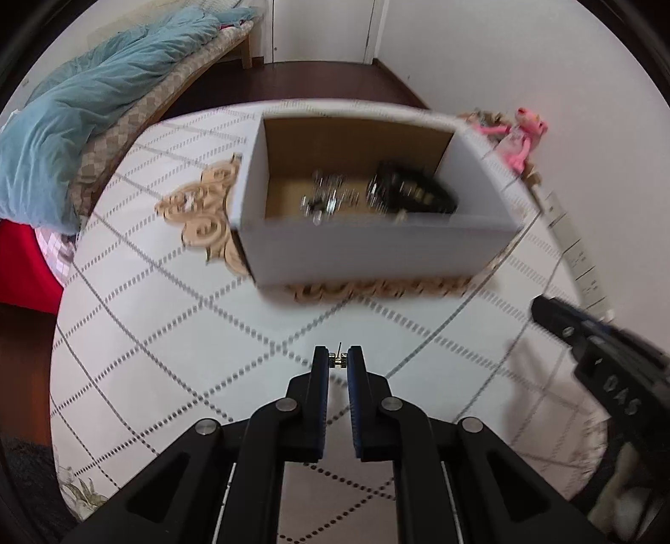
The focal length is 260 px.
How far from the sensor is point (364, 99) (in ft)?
4.27

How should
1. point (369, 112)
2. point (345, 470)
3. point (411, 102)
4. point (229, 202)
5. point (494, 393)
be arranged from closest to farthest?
1. point (345, 470)
2. point (494, 393)
3. point (229, 202)
4. point (369, 112)
5. point (411, 102)

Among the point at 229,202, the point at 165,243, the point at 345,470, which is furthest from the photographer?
the point at 229,202

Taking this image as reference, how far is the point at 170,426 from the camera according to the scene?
0.12 meters

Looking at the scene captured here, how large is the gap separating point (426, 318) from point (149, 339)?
0.20 metres

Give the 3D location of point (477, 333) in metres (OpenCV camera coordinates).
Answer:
(0.110, 0.046, 0.176)

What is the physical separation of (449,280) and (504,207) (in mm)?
74

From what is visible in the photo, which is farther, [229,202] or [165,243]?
[229,202]

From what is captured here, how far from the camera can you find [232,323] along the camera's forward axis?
164 mm

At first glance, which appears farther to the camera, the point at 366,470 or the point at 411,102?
the point at 411,102

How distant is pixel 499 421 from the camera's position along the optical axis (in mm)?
141

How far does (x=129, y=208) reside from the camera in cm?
20.6

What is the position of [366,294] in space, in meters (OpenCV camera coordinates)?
(0.022, 0.016, 0.184)

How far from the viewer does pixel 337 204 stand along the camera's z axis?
22.1cm

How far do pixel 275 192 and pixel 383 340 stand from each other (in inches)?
6.07

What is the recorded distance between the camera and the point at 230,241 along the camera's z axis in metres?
0.20

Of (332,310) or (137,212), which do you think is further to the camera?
(137,212)

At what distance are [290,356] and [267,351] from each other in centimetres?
1.5

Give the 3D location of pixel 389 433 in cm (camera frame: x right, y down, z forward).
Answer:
(1.5, 4.5, 6.2)

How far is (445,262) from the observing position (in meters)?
0.17

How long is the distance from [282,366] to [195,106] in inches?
66.48

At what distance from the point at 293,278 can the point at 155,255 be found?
0.416ft

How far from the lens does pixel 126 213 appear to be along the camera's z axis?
0.20 metres
